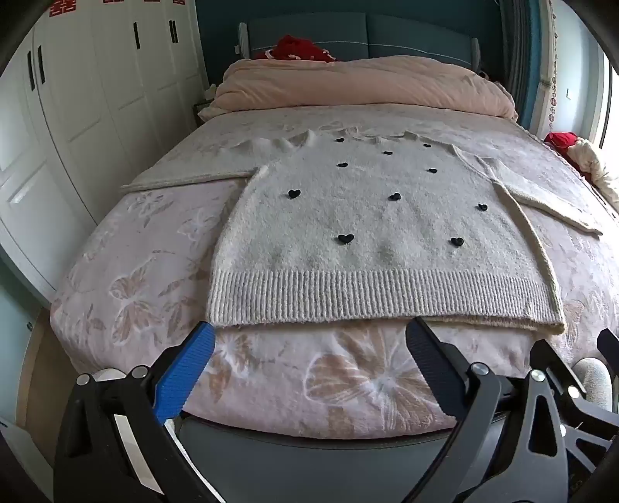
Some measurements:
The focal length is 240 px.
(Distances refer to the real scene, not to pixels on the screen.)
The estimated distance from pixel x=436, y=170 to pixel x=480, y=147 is thirty-seven centimetres.
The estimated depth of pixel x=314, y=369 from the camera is twenty centimetres.
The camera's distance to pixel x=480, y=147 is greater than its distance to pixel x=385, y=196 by twenty centimetres.
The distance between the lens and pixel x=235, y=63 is one hundred five centimetres.
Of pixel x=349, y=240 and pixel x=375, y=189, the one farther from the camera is pixel x=375, y=189.
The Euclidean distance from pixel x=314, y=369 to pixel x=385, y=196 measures twenty-eight centimetres.
